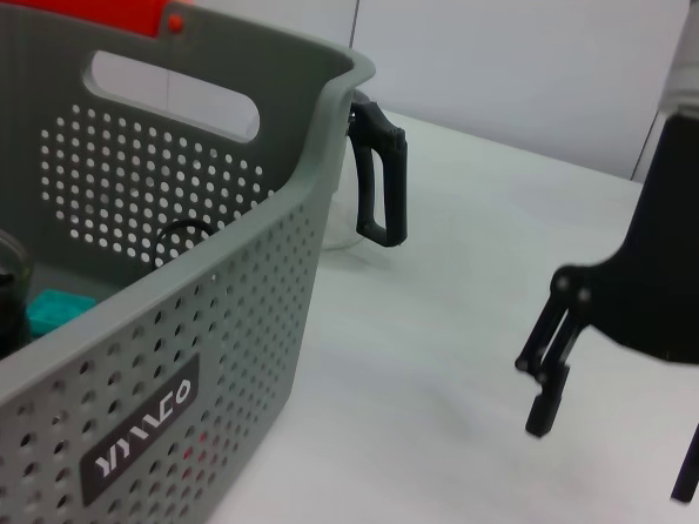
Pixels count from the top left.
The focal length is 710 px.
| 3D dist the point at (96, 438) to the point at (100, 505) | 2.8 centimeters. |
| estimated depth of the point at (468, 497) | 37.5 centimeters. |
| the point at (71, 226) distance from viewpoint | 45.4 centimeters. |
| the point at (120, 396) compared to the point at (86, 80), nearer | The point at (120, 396). |
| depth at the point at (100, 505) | 22.2 centimeters. |
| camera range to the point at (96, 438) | 20.8 centimeters. |
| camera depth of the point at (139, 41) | 39.3 centimeters. |
